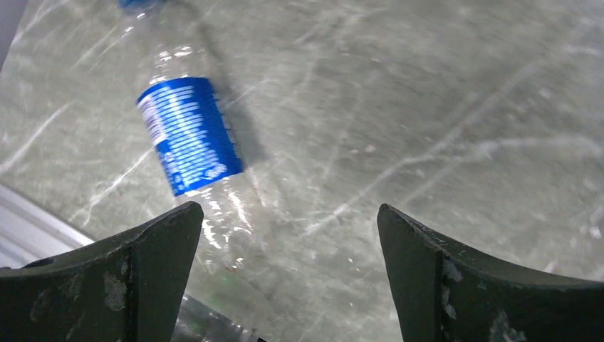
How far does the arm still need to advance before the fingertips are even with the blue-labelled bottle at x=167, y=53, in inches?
Around 6 inches forward.

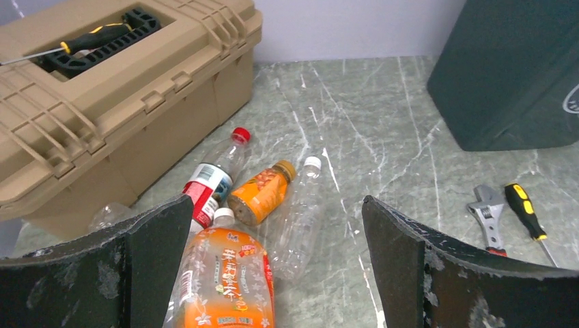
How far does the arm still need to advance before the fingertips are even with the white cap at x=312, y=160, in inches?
Around 10 inches forward.

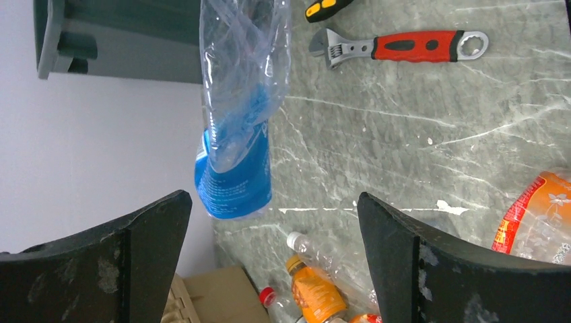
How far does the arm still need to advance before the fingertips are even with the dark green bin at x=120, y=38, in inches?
Around 11 inches forward.

